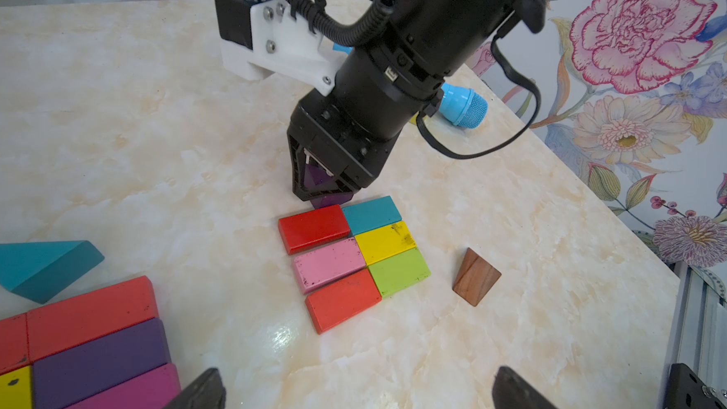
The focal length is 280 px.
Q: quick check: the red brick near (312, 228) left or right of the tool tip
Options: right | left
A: left
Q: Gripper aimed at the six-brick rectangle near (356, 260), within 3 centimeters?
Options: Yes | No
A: No
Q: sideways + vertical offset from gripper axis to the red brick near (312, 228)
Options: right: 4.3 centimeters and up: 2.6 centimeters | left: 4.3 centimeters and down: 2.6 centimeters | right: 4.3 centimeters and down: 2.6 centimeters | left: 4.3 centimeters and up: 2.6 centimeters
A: left: 4.3 centimeters and down: 2.6 centimeters
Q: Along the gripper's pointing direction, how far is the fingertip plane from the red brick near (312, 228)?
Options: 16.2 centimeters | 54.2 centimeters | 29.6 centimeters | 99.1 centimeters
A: 16.2 centimeters
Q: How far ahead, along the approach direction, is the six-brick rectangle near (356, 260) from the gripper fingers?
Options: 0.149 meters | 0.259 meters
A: 0.149 meters
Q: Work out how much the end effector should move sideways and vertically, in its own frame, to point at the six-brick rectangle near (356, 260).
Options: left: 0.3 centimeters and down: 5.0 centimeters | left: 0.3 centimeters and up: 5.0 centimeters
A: left: 0.3 centimeters and down: 5.0 centimeters
